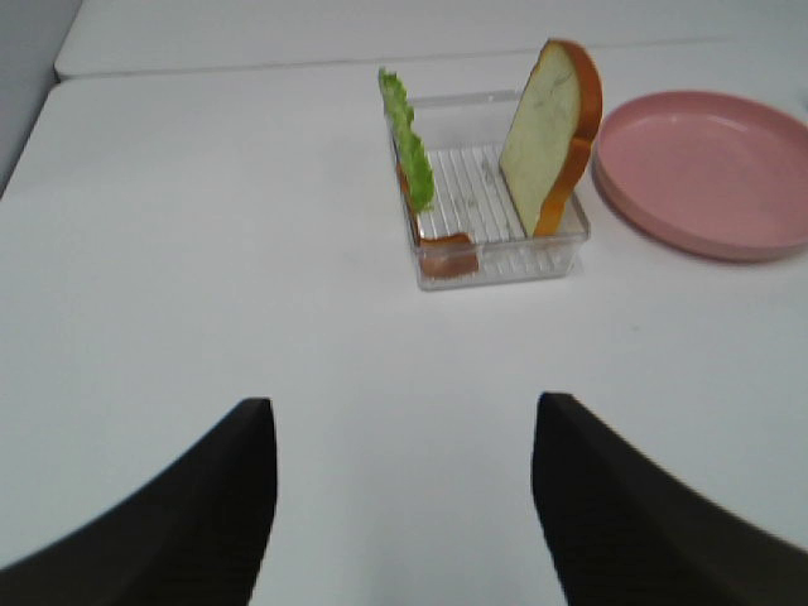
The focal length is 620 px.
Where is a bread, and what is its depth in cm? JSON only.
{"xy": [557, 119], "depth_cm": 46.2}
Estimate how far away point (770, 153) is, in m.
0.582
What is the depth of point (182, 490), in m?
0.084
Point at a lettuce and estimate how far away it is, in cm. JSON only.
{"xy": [413, 160], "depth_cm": 50.0}
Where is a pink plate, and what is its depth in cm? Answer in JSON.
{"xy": [705, 169], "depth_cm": 57.4}
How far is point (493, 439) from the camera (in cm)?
40.0
